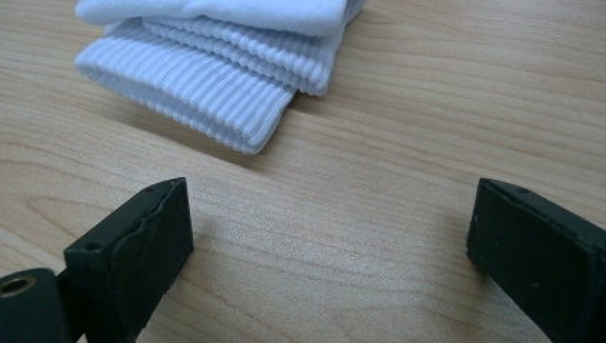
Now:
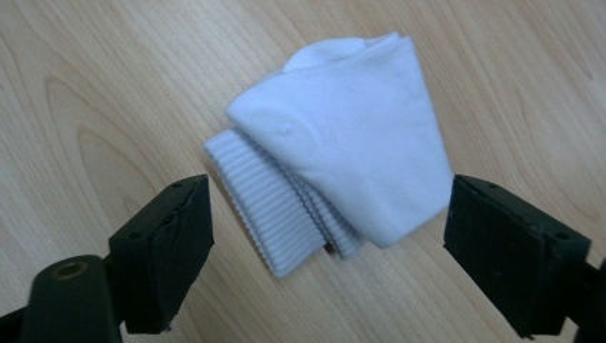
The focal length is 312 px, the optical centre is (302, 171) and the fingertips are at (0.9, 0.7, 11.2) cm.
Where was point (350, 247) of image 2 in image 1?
[315, 66]
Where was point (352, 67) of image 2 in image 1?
out of view
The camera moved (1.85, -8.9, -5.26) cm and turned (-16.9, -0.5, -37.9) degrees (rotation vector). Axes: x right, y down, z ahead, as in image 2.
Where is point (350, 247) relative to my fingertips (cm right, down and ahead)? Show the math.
Same point in image 1: (315, 66)
Lens distortion: small
Without the rotation = (315, 66) rotated by (16.9, 0.5, 37.9) degrees = (423, -6)
Shift in y = -6 - 247 = -253 px
Pixels from centre = -6 - 171 = -177 px
Depth = (focal length * move down - pixels from centre * move ahead) / shift = (312 * (-8.9) - (-177) * (-5.26)) / (-253) = (-2776.8 - 931.02) / (-253) = -3707.82 / (-253) = 14.7 cm
Right of the camera = (x - centre x) * depth / focal length = (350 - 302) * 14.7 / 312 = 2.3 cm
Down from the camera = (y - centre y) * depth / focal length = (247 - 171) * 14.7 / 312 = 3.6 cm
Offset = (right, down, depth) - fingertips = (2.3, 3.6, 14.7) - (0.9, 0.7, 11.2) = (1.4, 2.9, 3.5) cm
Is that point where the fingertips would close? no
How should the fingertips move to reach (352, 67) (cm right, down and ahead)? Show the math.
Same point in image 1: out of view, so can't triangulate
Estimated depth: about 14.3 cm
Right of the camera = (x - centre x) * depth / focal length = (352 - 302) * 14.3 / 312 = 2.3 cm
Down from the camera = (y - centre y) * depth / focal length = (67 - 171) * 14.3 / 312 = -4.8 cm
Offset = (right, down, depth) - fingertips = (2.3, -4.8, 14.3) - (0.9, 0.7, 11.2) = (1.4, -5.5, 3.1) cm
Is that point where the fingertips would close? no
